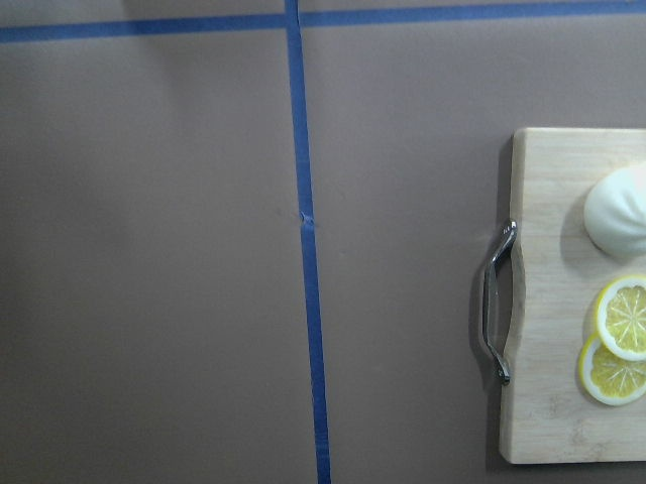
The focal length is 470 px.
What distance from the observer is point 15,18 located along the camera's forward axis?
0.309m

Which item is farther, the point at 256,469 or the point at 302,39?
the point at 256,469

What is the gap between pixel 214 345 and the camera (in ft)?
1.104

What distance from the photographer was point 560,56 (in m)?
0.329

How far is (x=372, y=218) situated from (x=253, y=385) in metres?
0.148

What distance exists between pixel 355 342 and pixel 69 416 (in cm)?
21.3

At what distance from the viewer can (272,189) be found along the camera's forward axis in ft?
1.075

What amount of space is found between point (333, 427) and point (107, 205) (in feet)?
0.742

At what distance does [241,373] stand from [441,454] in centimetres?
16.2

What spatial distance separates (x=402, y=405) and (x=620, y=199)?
0.667 ft

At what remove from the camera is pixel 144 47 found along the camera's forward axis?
315 mm

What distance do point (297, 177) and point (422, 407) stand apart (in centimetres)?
19.2

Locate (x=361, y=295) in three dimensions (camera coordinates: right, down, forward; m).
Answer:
(0.028, 0.037, 0.338)

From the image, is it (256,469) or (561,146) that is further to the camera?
(256,469)

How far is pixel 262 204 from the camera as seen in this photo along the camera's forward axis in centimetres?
32.8

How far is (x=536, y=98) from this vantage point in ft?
1.085

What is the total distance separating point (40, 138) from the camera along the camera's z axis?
31.7 cm

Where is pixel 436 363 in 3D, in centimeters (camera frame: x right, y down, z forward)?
(8.3, 8.7, 34.5)

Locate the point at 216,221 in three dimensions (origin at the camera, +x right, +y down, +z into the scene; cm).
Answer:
(-7.5, -1.6, 32.8)

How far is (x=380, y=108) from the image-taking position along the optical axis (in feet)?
1.070
